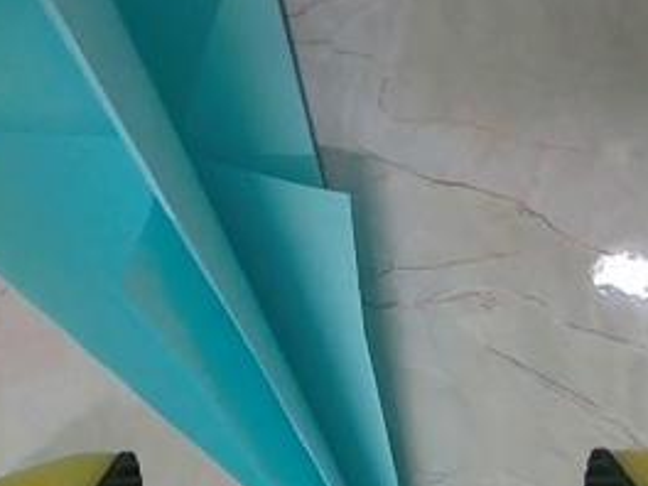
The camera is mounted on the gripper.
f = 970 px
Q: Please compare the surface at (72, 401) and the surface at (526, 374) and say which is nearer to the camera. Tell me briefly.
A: The surface at (526, 374), by the look of it.
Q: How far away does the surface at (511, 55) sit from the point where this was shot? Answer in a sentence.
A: I'd say 0.115 m.
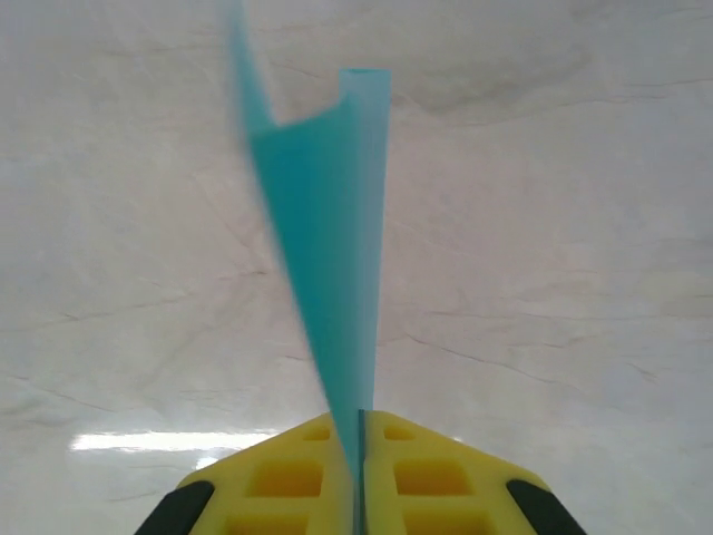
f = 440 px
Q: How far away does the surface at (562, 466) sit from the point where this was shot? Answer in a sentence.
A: I'd say 0.252 m.
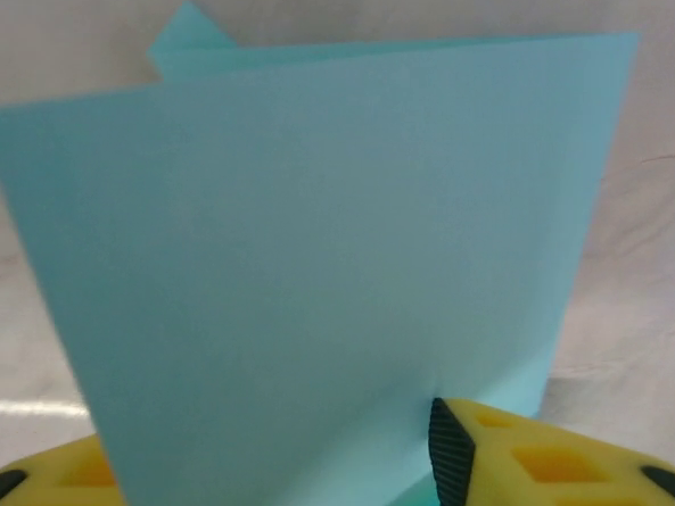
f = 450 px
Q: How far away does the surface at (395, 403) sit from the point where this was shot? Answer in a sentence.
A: I'd say 0.090 m.
